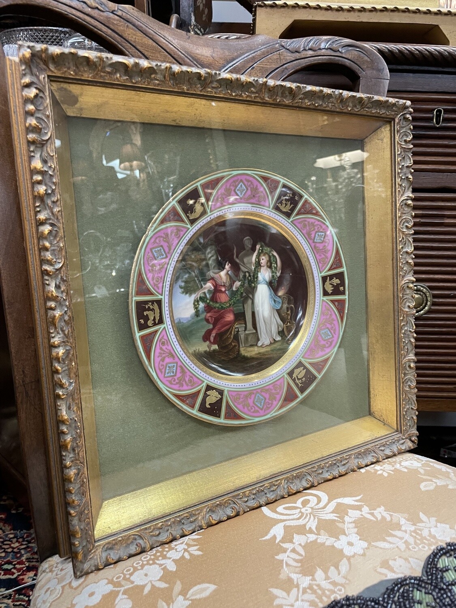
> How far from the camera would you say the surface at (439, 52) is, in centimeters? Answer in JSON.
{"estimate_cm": 64.9}
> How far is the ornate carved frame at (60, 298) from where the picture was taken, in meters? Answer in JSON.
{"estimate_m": 0.435}
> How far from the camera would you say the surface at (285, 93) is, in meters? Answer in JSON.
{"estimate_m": 0.528}
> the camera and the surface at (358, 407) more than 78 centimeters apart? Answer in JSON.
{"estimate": false}
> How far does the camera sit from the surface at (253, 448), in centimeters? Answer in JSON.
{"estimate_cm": 55.5}
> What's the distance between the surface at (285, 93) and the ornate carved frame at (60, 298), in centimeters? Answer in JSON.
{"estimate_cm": 30.2}
